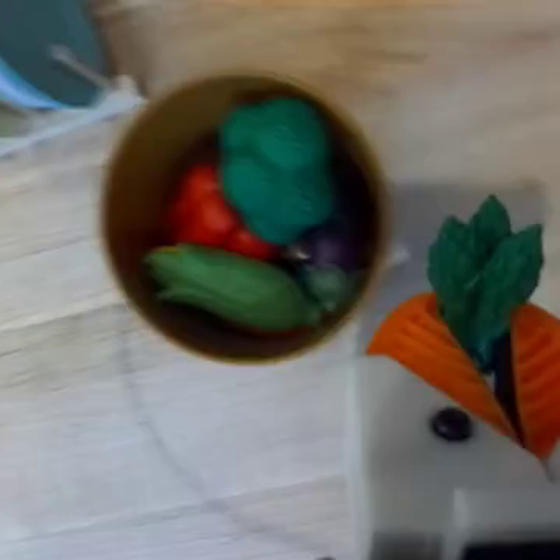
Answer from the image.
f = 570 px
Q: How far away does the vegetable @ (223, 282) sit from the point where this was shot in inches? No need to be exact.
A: 11 inches.
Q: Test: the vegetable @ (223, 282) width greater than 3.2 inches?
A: No.
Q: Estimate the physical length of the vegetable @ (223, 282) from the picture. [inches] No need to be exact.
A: 4 inches.
